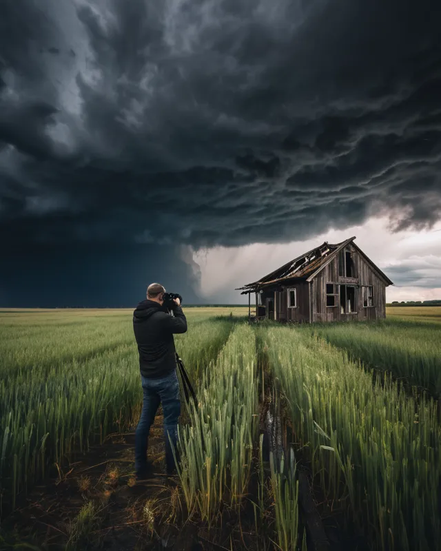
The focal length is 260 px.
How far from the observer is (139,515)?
7.58ft

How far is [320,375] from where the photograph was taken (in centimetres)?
498

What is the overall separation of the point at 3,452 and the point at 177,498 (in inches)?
67.5

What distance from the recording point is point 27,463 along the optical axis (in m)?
2.72

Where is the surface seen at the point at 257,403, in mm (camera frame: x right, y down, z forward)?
(576, 1998, 4062)

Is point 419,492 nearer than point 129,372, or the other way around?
point 419,492

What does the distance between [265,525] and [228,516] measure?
35cm

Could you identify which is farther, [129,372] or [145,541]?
[129,372]

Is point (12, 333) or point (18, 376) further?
point (12, 333)

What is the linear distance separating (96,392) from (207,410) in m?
1.96

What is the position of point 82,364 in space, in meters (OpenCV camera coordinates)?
(-3.70, 2.37, 6.96)

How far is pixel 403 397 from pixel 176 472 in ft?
10.4

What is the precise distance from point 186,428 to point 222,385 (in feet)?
2.92

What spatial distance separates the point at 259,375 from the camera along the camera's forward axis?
6.90 metres

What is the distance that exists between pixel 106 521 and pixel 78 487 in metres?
0.70

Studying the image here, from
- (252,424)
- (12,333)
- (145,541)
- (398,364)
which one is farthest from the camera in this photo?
(12,333)

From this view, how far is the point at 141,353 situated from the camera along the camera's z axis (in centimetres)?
330

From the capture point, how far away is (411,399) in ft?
11.2

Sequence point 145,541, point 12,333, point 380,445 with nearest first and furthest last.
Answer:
point 145,541
point 380,445
point 12,333

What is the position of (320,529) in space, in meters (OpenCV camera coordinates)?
(0.80, 2.05, 2.09)

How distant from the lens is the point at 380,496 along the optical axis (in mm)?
1850

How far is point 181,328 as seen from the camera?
128 inches

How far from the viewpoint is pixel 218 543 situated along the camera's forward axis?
199cm
